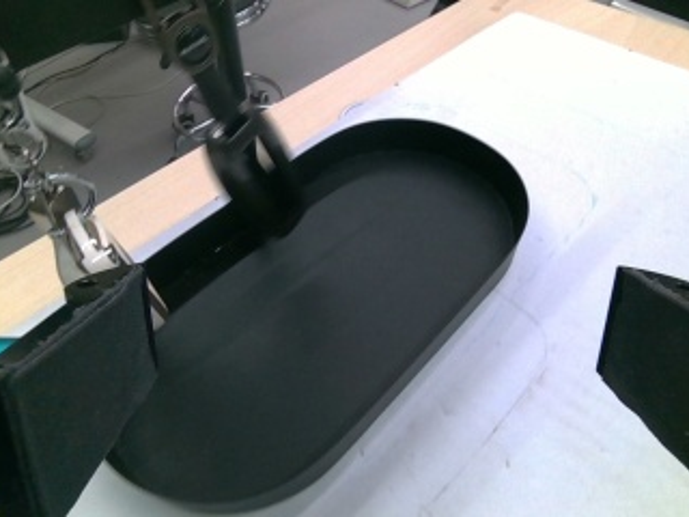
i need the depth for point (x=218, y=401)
24.9 cm
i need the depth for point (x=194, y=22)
18.3 cm
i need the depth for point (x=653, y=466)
22.8 cm
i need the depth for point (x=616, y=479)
22.5 cm
